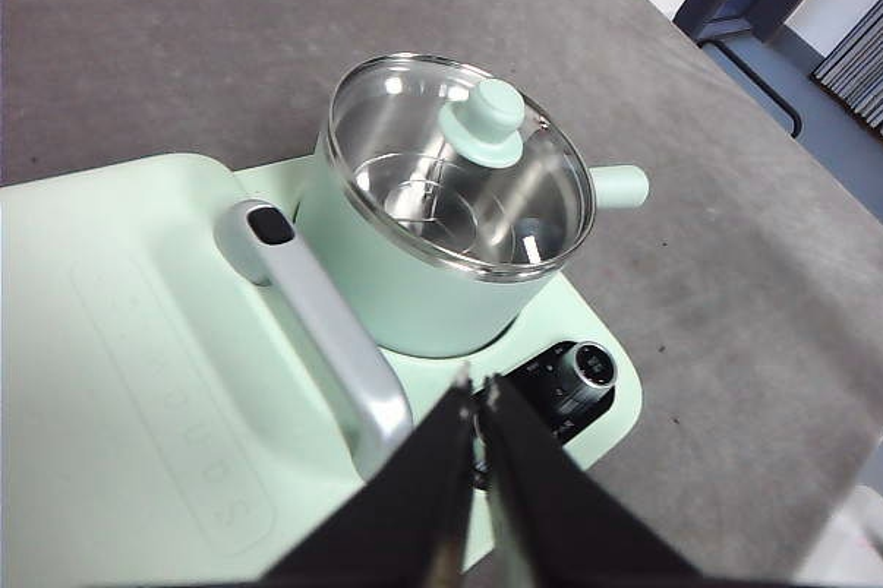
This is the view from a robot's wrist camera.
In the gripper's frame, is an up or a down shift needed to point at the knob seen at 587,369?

down

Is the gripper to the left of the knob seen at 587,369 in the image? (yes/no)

yes

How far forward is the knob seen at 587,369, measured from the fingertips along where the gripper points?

24.0cm

